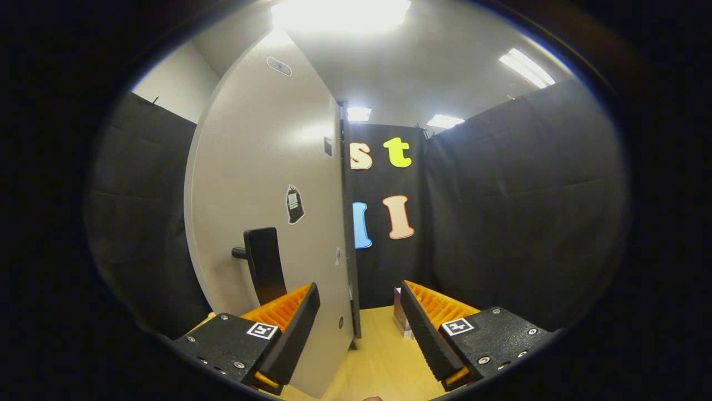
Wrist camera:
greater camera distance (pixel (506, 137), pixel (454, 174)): Pixel (454, 174).
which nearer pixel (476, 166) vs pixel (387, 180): Pixel (476, 166).
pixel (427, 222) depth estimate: 1199mm.
